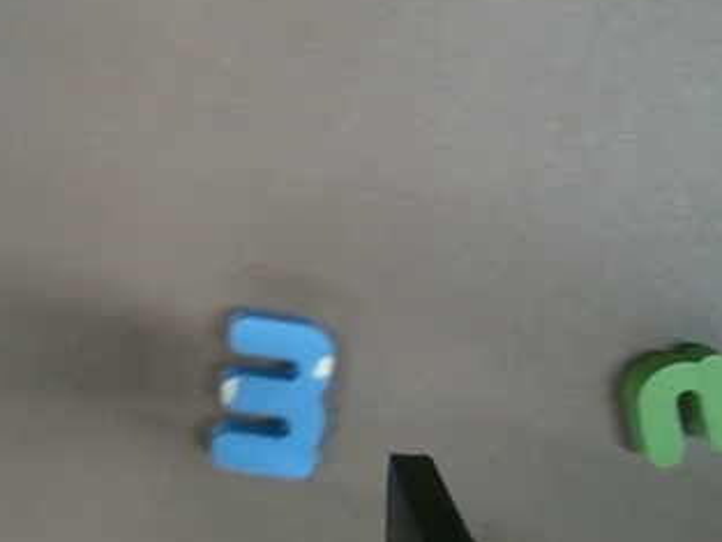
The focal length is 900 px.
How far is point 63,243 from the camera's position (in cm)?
19.5

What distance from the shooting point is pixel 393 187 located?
0.675 feet

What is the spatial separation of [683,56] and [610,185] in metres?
0.033

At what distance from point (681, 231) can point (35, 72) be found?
152 mm

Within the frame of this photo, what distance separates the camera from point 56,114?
18.8 centimetres

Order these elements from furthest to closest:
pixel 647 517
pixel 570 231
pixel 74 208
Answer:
1. pixel 647 517
2. pixel 570 231
3. pixel 74 208

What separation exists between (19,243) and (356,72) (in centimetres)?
8.5

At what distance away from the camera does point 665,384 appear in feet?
0.719

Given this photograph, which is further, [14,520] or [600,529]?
[600,529]

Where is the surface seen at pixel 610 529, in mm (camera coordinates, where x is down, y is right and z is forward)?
(62, 59, 235)

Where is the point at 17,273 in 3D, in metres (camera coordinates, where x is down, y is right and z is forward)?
(0.001, -0.078, 0.195)

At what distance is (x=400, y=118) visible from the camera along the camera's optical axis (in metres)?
0.202

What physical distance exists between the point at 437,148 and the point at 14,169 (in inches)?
3.74

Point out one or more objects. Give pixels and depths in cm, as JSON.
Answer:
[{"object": "blue E-like letter", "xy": [275, 397], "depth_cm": 20.5}]

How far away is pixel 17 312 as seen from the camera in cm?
19.7

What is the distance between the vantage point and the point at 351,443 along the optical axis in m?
0.219

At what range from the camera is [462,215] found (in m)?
0.210

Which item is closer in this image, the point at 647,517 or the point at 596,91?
the point at 596,91
